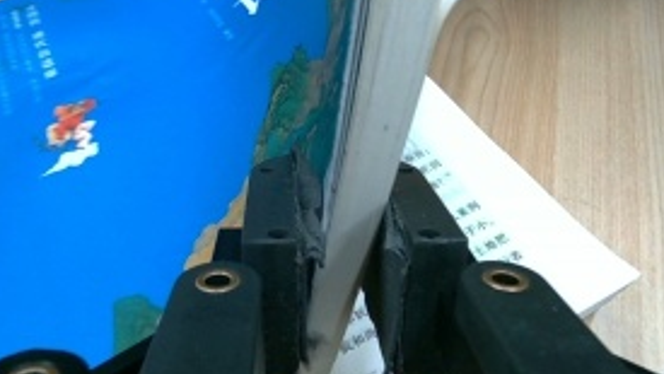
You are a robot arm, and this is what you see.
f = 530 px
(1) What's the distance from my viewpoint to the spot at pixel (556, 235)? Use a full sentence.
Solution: The photo places the spot at pixel (556, 235) at a depth of 17.9 centimeters.
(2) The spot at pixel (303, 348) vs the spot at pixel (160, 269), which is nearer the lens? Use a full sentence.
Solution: Of the two, the spot at pixel (303, 348) and the spot at pixel (160, 269), the one nearest the camera is the spot at pixel (303, 348).
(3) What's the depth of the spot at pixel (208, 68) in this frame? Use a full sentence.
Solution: The spot at pixel (208, 68) appears at a camera distance of 20.7 centimeters.
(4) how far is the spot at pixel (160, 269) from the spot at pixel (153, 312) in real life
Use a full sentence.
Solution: The Euclidean distance from the spot at pixel (153, 312) to the spot at pixel (160, 269) measures 1.4 centimeters.
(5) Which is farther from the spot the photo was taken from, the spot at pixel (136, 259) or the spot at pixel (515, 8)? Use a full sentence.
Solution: Depth comparison of the spot at pixel (136, 259) and the spot at pixel (515, 8): the farther is the spot at pixel (515, 8).
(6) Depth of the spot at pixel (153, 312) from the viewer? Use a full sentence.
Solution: The photo places the spot at pixel (153, 312) at a depth of 15.3 centimeters.
